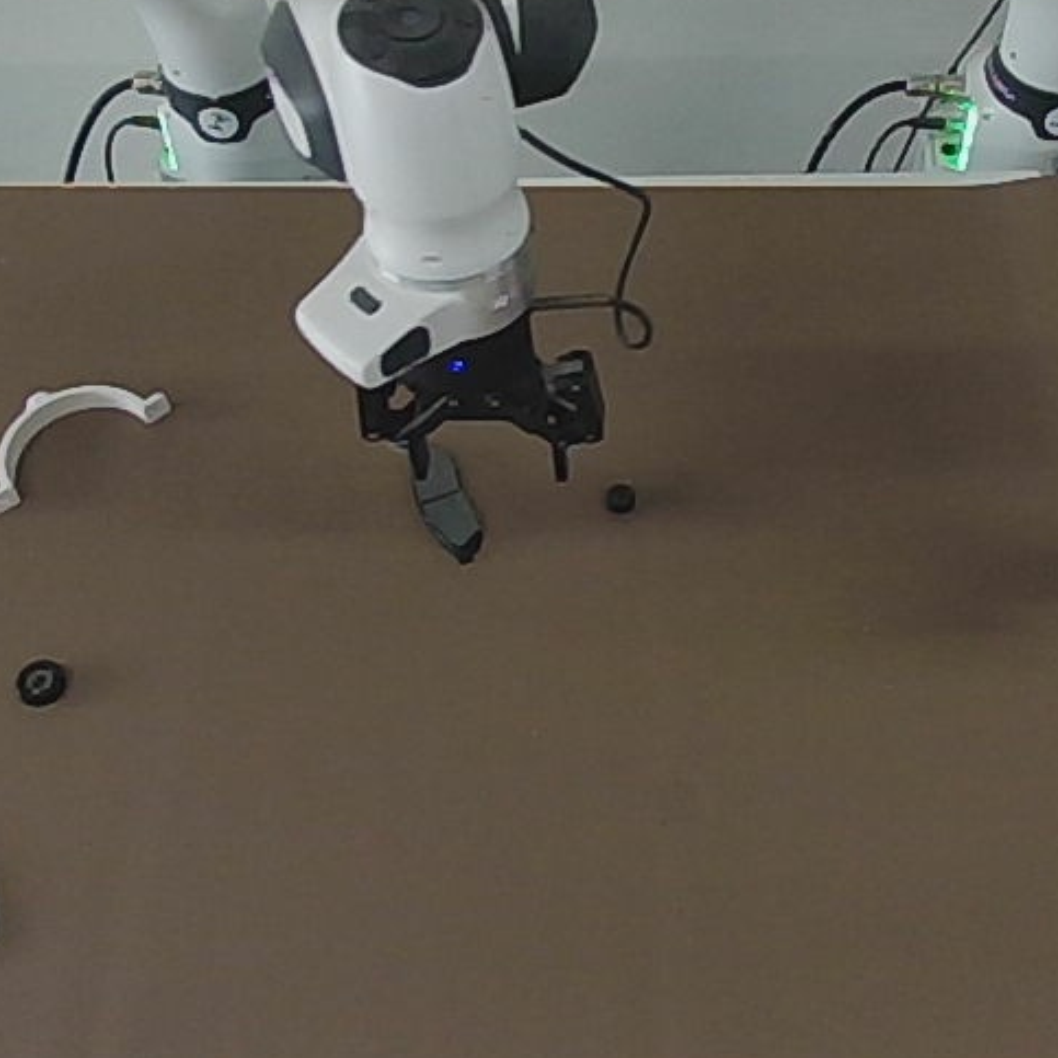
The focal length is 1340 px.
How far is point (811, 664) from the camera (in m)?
0.960
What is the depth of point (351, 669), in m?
0.949
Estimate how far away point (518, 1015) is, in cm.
81.6
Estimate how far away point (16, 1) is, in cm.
178.0
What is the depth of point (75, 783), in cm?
89.8
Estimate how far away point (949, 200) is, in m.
1.244
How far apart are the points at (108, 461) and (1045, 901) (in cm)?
75.6
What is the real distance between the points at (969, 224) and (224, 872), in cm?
81.9
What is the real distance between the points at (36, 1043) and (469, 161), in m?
0.592
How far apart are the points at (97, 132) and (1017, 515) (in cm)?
102.4
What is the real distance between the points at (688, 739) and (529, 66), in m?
0.460
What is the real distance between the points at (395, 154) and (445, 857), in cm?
47.2
